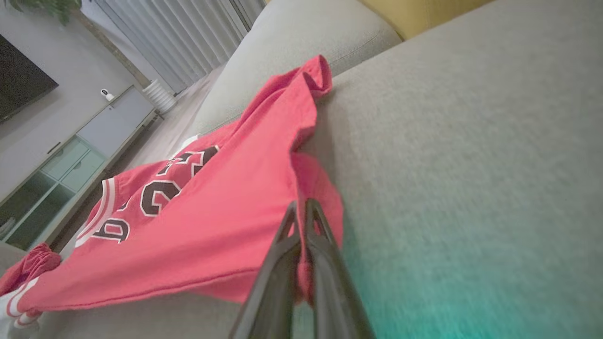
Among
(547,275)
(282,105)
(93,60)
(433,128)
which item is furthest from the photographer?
(93,60)

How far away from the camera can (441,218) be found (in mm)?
111

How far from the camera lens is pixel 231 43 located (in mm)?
3249

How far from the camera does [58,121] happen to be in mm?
2117

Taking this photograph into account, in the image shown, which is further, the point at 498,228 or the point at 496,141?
the point at 496,141

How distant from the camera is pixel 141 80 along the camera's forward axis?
9.696 ft

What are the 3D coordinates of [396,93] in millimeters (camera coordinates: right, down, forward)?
(78, -78, 190)

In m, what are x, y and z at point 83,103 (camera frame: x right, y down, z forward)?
(-2.330, -0.912, 2.378)

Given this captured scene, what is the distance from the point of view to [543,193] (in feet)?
0.315

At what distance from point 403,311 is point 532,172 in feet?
0.285

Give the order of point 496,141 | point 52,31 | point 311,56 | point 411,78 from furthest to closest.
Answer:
point 52,31, point 311,56, point 411,78, point 496,141

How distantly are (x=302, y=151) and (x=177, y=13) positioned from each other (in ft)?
13.101

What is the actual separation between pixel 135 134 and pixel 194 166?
9.443ft

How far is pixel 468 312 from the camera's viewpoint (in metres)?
0.086

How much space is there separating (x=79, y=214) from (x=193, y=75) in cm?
259.3

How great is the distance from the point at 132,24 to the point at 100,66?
912 mm

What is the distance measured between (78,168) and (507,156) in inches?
103.88

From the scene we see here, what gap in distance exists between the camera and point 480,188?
110 millimetres

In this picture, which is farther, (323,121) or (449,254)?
(323,121)

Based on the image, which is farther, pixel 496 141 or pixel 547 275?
pixel 496 141

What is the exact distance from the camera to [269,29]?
2.821 ft

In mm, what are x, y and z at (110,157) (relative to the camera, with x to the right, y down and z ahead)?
(-1803, -293, 2132)

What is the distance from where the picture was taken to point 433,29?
0.855 ft
